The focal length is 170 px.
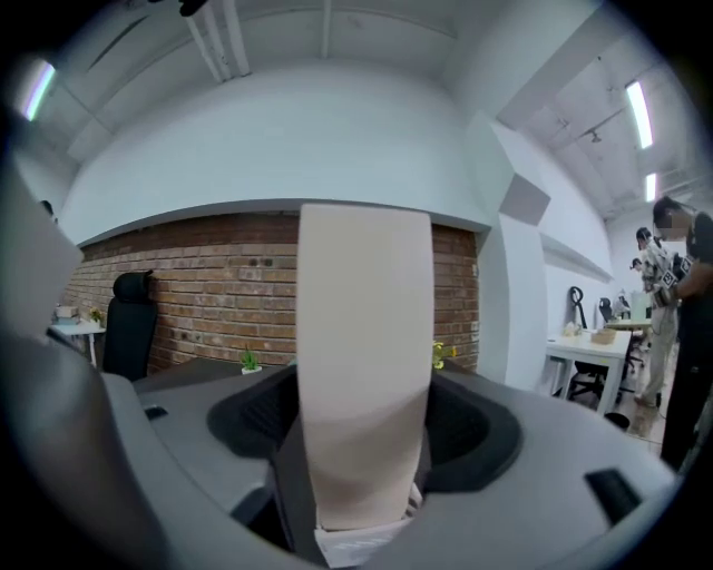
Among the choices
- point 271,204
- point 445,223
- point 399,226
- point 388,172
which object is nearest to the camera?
point 399,226

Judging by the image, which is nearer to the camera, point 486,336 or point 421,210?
point 421,210

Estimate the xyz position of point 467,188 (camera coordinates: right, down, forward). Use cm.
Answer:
(56.4, -50.6, 71.3)

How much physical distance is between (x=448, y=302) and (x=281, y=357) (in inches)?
32.31

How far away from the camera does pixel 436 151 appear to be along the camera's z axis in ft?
2.33

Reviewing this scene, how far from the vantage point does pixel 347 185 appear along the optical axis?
612 mm

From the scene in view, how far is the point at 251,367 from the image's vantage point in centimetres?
47.2

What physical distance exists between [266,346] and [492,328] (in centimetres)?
108.5

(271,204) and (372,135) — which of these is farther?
(372,135)

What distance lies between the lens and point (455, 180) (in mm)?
706

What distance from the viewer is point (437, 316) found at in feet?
2.52

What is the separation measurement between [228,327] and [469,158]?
1556mm

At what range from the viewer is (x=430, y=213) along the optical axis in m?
0.67

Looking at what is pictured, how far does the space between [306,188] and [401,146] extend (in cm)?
52.8

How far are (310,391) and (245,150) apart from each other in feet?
3.22

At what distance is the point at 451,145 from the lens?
741mm

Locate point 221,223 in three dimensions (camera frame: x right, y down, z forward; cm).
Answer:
(-66.0, -30.0, 64.5)

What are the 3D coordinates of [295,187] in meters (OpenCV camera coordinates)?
(-0.247, -0.385, 0.581)

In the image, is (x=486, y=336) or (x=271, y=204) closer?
(x=271, y=204)

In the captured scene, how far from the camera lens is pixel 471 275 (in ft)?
2.69

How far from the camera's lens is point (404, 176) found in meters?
0.66

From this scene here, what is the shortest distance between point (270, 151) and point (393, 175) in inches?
22.24

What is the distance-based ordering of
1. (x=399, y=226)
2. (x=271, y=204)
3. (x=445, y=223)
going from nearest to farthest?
(x=399, y=226), (x=271, y=204), (x=445, y=223)
